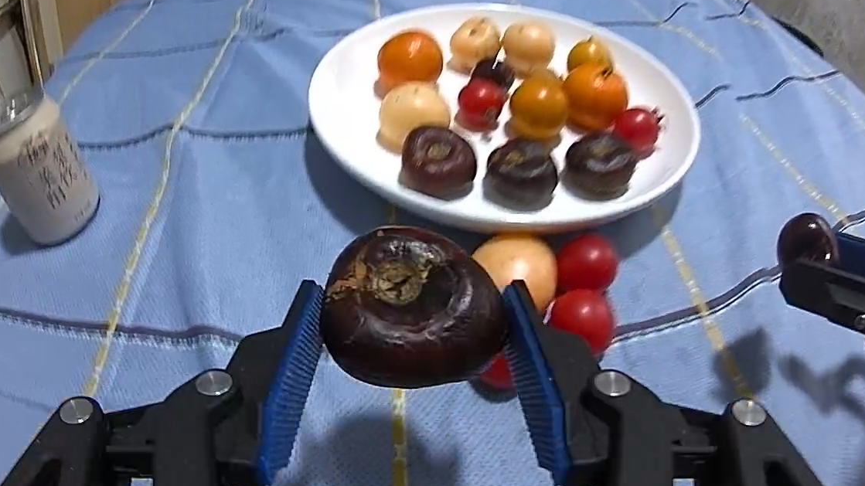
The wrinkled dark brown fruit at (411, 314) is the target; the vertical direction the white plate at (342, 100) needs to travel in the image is down.
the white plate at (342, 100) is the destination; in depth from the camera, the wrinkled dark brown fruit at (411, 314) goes farther
